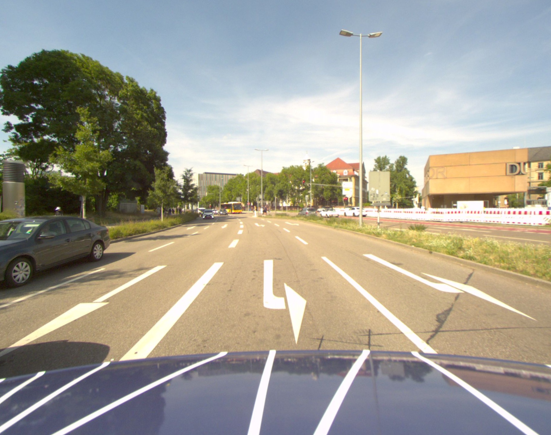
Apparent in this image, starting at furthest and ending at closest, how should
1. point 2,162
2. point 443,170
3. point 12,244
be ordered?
point 443,170, point 2,162, point 12,244

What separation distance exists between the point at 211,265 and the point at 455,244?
874 centimetres

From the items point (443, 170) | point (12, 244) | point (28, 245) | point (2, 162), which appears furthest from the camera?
point (443, 170)

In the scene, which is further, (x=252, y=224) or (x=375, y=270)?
(x=252, y=224)

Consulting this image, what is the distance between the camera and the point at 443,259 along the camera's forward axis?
745 centimetres

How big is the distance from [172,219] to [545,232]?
1088 inches

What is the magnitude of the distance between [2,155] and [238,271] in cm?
2201

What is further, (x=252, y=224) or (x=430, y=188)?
(x=430, y=188)

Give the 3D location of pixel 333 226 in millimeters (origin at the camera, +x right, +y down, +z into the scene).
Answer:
(3807, 606, 18240)

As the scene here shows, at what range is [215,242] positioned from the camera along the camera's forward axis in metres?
13.5

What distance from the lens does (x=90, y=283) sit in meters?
6.44

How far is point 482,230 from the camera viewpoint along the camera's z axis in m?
17.2

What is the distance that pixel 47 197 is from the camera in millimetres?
36530

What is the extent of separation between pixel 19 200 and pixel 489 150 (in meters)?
42.1

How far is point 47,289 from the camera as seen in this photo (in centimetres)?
611

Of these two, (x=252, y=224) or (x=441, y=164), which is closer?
(x=252, y=224)

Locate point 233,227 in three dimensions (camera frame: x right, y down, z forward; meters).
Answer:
(-3.58, 0.87, 23.33)

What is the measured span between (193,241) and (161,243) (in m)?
1.56

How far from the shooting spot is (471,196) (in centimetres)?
3482

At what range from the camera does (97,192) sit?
12.8m

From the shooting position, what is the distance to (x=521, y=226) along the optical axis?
18471mm

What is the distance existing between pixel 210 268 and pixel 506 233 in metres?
16.4

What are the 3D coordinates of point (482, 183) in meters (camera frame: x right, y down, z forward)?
(23.26, -3.81, 31.40)
